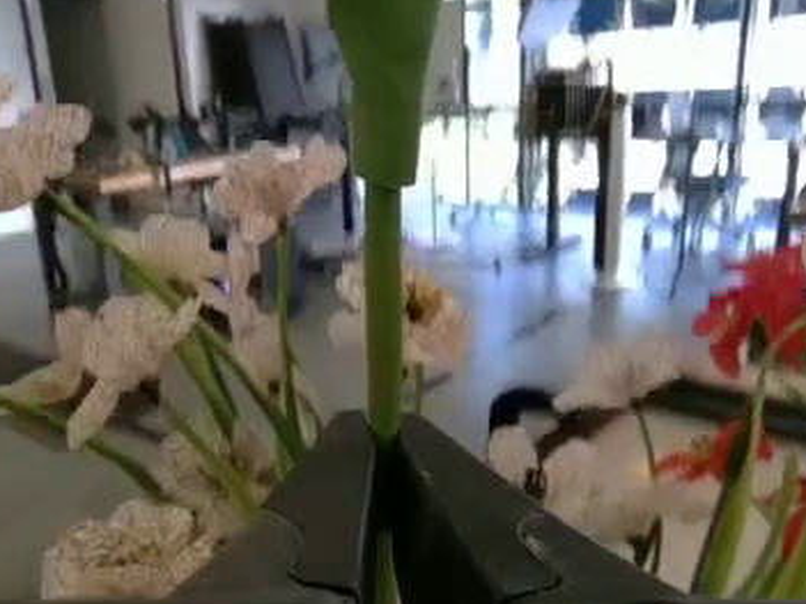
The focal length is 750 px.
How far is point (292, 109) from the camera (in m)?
4.378
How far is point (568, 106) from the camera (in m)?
4.239
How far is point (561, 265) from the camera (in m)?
4.485
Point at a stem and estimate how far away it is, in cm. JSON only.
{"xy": [384, 198], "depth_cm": 9.5}
